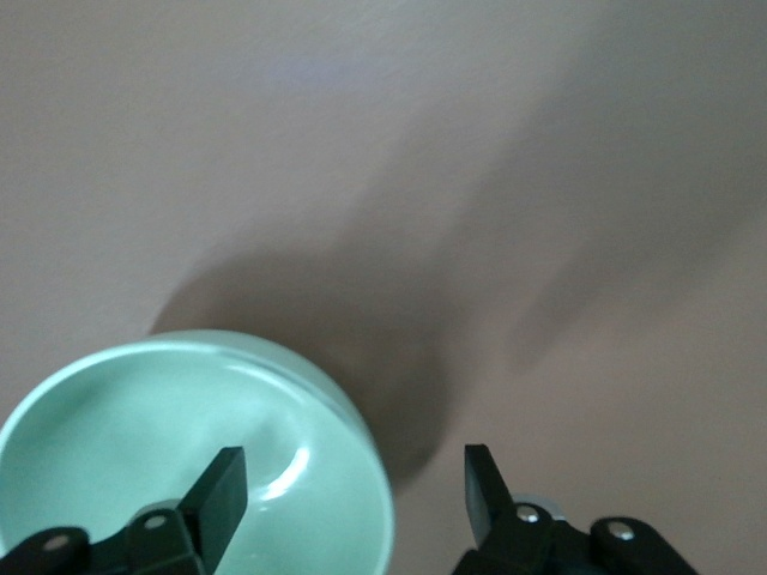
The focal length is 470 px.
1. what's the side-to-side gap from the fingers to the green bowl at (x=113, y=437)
94 millimetres to the left
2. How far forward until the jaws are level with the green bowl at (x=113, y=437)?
15 millimetres
